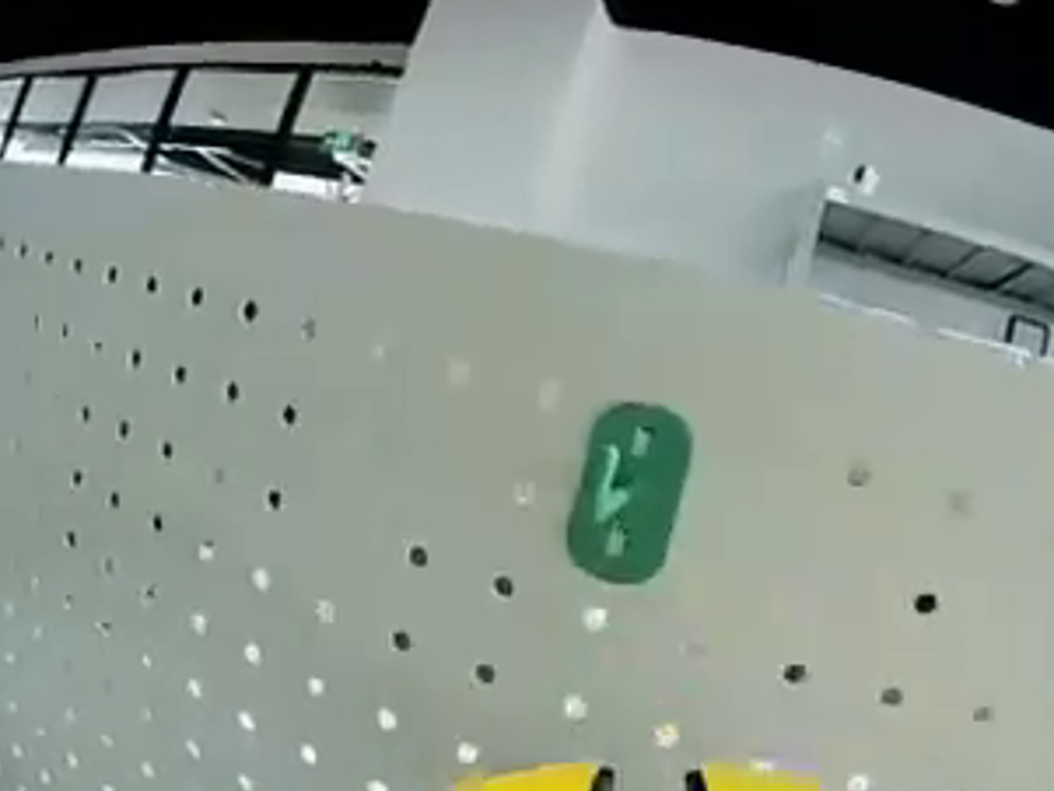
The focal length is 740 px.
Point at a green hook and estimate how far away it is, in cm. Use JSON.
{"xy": [632, 491], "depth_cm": 17.9}
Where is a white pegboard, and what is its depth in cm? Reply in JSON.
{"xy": [176, 575], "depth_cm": 20.9}
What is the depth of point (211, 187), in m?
0.21
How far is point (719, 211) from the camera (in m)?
2.62
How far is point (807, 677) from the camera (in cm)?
17.2
